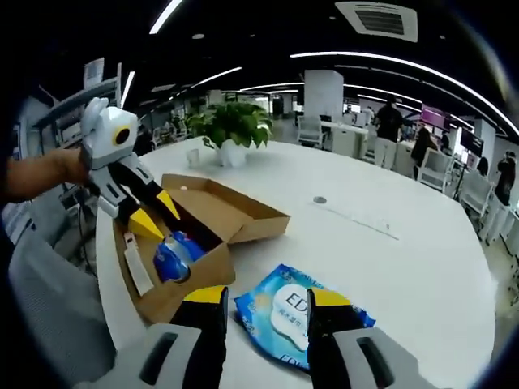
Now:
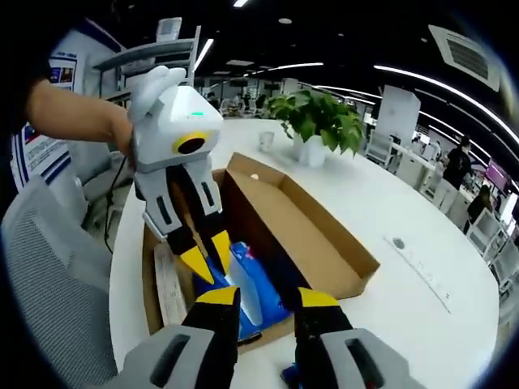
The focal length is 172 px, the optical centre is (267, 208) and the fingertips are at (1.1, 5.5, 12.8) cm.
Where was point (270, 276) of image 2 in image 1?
[201, 245]
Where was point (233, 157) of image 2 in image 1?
[163, 178]
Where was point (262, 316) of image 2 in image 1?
[193, 260]
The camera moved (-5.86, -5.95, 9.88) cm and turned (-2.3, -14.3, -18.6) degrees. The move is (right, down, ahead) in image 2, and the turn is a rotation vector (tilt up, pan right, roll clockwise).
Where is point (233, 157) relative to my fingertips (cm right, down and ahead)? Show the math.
Same point in image 1: (163, 178)
Lens distortion: too large to triangulate
Estimated depth ≈ 32.9 cm
Right of the camera ≈ -6.7 cm
Down from the camera ≈ -10.3 cm
From the fingertips = (right, down, depth) - fingertips = (-6.7, -10.3, 32.9) - (1.1, 5.5, 12.8) = (-7.8, -15.8, 20.1) cm
Is that point where the fingertips would close? no
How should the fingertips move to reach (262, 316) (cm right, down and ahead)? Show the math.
Same point in image 1: (193, 260)
Lens distortion: too large to triangulate
Estimated depth ≈ 15.1 cm
Right of the camera ≈ -0.5 cm
Down from the camera ≈ 11.0 cm
From the fingertips = (right, down, depth) - fingertips = (-0.5, 11.0, 15.1) - (1.1, 5.5, 12.8) = (-1.6, 5.5, 2.3) cm
Is that point where the fingertips would close? no
